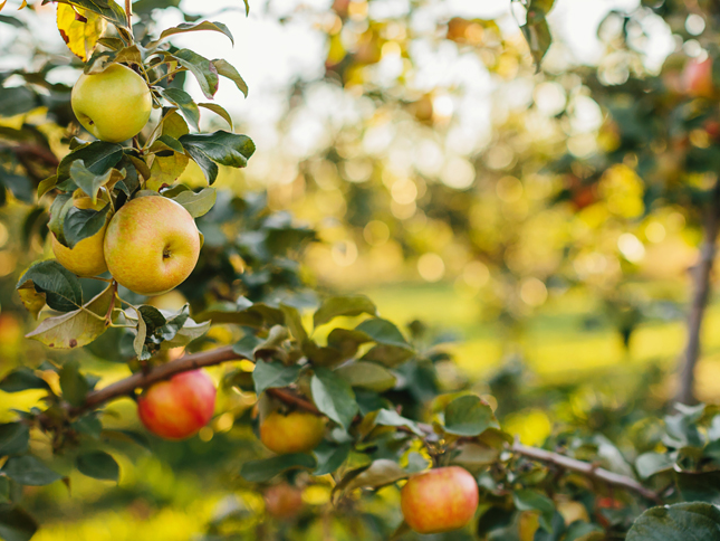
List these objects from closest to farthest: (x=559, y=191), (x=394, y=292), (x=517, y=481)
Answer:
(x=517, y=481) < (x=559, y=191) < (x=394, y=292)

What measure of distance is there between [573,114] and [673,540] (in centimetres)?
177

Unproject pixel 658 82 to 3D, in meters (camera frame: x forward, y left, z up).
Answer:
(1.97, -0.92, 0.58)

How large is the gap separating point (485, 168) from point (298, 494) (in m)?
2.04

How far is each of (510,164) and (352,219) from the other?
0.91 meters

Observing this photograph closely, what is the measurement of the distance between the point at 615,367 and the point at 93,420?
201 inches

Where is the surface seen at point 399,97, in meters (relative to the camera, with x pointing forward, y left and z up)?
(2.21, -0.13, 0.59)

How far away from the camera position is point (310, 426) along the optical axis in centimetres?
98

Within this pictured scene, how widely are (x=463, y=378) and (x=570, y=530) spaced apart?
2.57ft

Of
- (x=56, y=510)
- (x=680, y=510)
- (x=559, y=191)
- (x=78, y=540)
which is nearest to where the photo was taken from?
(x=680, y=510)

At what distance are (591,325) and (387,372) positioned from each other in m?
1.36

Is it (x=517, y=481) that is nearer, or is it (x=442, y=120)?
(x=517, y=481)

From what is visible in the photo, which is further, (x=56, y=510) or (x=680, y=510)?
(x=56, y=510)

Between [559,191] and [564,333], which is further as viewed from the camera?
[564,333]

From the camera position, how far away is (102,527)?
9.98 feet

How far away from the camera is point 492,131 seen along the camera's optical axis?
3.38 metres

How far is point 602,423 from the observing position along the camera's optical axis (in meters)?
1.76

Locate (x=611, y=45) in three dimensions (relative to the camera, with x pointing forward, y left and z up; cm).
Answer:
(241, -95, 85)

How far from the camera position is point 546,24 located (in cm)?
87

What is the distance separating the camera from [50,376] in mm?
1148

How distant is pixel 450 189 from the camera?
3.28m

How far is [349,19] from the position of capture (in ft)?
5.93

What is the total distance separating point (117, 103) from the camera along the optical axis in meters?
0.62
